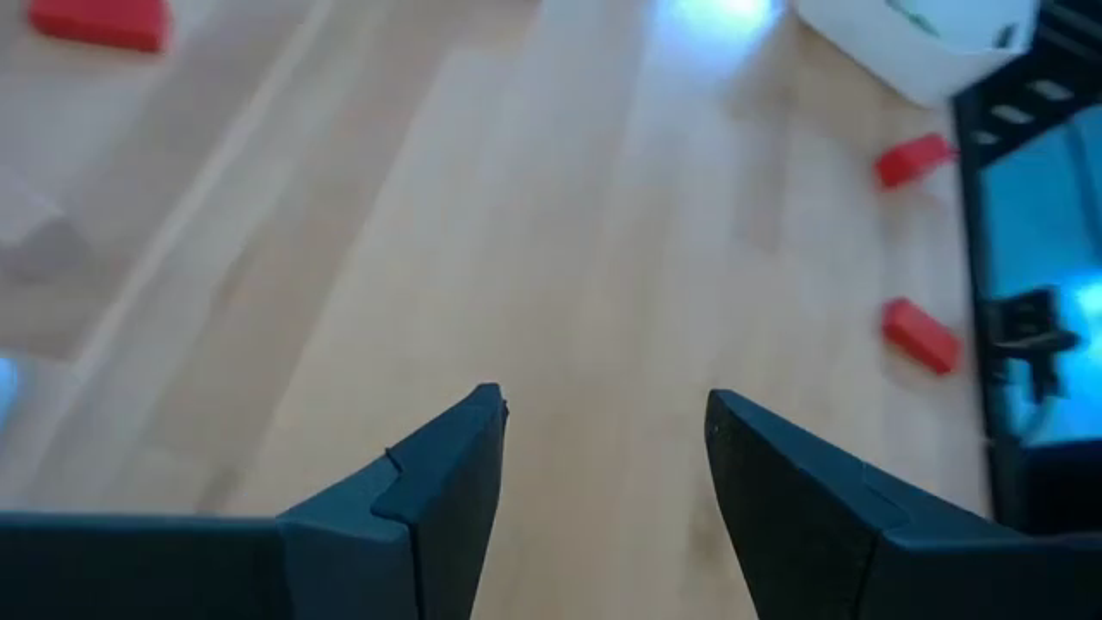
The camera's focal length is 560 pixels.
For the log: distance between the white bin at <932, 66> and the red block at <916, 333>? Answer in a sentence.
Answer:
The direct distance between the white bin at <932, 66> and the red block at <916, 333> works out to 29.1 cm.
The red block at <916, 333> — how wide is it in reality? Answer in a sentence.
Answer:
The real-world width of the red block at <916, 333> is close to 3.6 cm.
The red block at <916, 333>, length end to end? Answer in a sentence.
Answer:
The length of the red block at <916, 333> is about 6.4 cm.
